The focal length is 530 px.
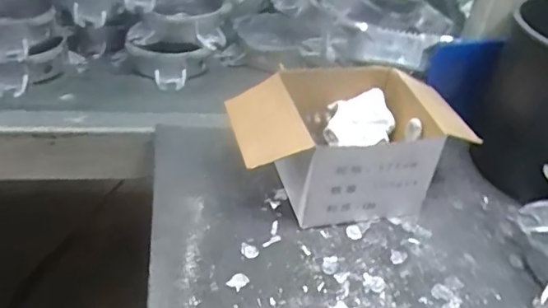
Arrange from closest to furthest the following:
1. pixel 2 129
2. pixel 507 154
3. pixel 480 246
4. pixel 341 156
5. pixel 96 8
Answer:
pixel 341 156 < pixel 480 246 < pixel 507 154 < pixel 2 129 < pixel 96 8

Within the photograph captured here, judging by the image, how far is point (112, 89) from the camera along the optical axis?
74.2 centimetres

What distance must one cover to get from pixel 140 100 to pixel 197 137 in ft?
0.424

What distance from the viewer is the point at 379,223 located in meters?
0.534

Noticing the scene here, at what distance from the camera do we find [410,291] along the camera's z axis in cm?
46.7

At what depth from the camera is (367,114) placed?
0.590 metres

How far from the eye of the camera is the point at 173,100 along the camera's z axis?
0.721 m

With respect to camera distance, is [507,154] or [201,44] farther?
[201,44]

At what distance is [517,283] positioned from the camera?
0.491 metres

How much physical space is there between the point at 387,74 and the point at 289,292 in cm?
28.0

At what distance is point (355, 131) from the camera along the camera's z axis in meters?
0.584

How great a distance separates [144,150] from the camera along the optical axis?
25.57 inches

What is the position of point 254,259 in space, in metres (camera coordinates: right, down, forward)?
(-0.018, 0.097, 0.484)

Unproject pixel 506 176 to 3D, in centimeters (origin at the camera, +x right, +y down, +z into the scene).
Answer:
(26.0, 2.5, 58.8)

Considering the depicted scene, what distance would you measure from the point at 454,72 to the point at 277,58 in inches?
10.53

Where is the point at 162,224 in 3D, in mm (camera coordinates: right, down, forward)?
(-107, 68, 505)

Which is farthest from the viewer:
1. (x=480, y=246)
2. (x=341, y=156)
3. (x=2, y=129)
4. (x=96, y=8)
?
(x=96, y=8)

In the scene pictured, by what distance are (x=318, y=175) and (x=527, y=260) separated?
224 mm

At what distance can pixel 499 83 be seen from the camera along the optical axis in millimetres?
578

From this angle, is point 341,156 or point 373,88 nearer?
point 341,156

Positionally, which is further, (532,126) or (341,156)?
(532,126)

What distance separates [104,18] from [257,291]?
51.3cm

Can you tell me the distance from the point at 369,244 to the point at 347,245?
0.071ft
